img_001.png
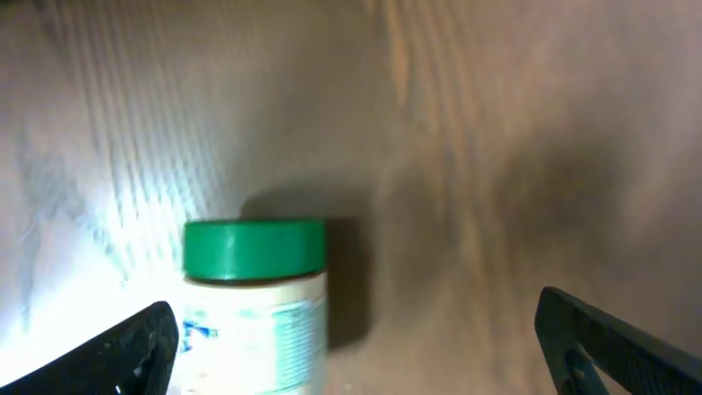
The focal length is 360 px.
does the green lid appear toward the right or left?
Left.
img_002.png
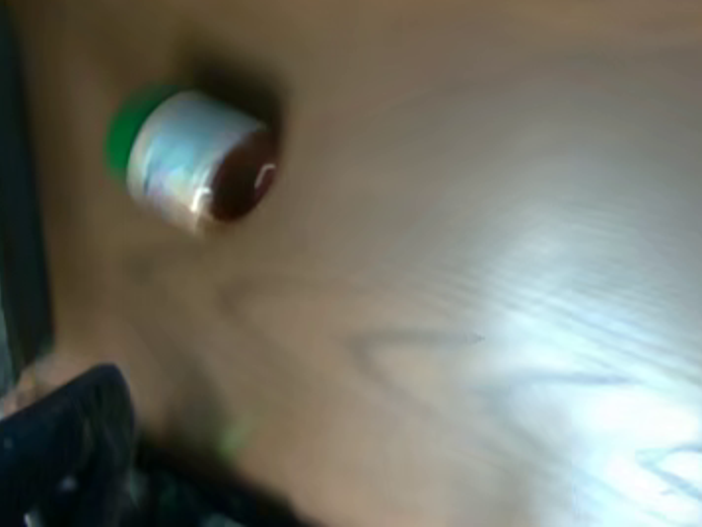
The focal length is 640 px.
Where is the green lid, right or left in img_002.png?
Left.
